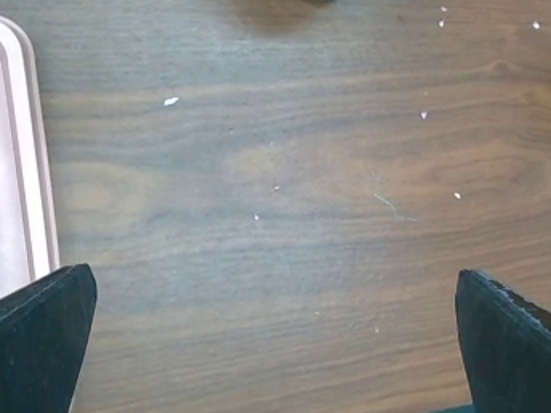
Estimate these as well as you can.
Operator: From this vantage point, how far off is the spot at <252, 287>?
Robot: 40 centimeters
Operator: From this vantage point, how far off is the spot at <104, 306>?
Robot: 37 centimeters
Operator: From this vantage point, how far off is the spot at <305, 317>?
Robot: 42 centimeters
